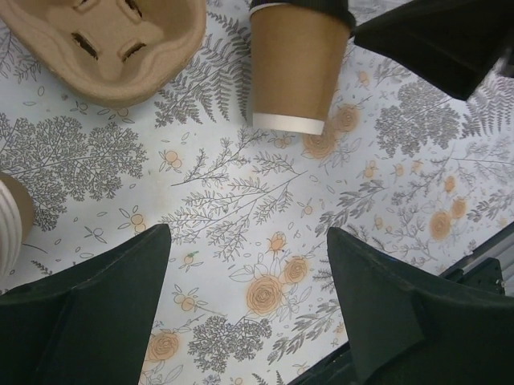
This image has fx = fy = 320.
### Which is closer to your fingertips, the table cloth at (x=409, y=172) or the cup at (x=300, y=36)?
The cup.

